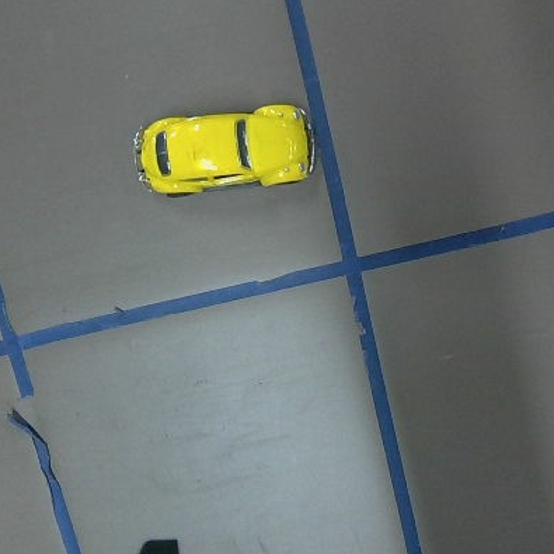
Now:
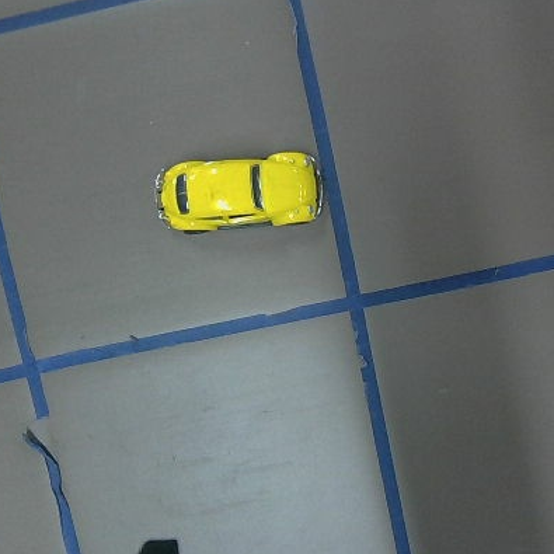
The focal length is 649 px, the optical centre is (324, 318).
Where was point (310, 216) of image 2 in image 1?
[302, 174]
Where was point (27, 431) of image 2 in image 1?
[12, 411]
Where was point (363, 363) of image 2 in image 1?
[362, 331]
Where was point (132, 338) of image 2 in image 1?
[117, 310]
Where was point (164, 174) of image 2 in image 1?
[143, 133]
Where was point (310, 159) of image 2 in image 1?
[300, 111]
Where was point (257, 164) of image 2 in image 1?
[242, 119]
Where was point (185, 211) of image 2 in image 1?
[167, 172]
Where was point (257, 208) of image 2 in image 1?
[244, 167]
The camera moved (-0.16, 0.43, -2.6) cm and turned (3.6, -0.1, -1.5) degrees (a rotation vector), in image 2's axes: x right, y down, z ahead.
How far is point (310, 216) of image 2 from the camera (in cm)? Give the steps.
In image 1: (302, 174)
Lens distortion: small
Without the rotation = (302, 174) rotated by (-3.6, 0.1, 1.5) degrees = (307, 216)
Parallax in x = 307 - 310 = -3 px, too small to triangulate
Depth by eye: about 44.3 cm
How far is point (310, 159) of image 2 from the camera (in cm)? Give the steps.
In image 1: (300, 111)
Lens distortion: small
Without the rotation = (300, 111) rotated by (-3.6, 0.1, 1.5) degrees = (306, 155)
Parallax in x = 306 - 310 = -4 px, too small to triangulate
Depth by eye: about 44.4 cm
